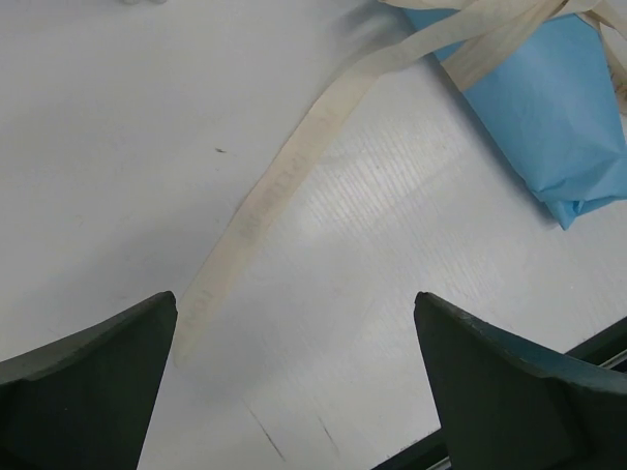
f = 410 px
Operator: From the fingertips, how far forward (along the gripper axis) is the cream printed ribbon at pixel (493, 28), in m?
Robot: 0.179
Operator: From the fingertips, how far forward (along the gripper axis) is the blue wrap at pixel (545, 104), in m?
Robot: 0.155
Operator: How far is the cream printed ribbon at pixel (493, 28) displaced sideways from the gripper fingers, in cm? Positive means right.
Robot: 11.9
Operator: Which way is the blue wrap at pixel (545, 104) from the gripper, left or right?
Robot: right
